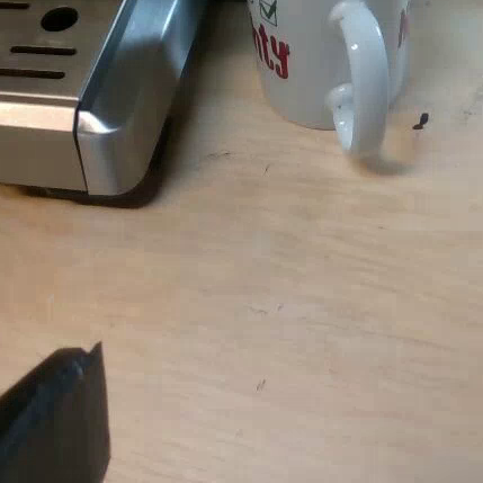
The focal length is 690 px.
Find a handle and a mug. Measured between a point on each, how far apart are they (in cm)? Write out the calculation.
Handle: at (358, 103), depth ≈ 30.0 cm
Mug: at (329, 3), depth ≈ 30.1 cm
Gap across the image ≈ 4.5 cm
Depth gap = 30.1 − 30.0 = 0.1 cm
Total distance = √(gap across the image² + depth gap²) = √(4.5² + 0.1²) = 4.5 cm
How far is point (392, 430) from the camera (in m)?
0.276
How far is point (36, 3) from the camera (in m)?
0.359
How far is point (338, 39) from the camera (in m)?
0.316
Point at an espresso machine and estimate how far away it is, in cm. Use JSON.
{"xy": [51, 46], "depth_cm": 33.7}
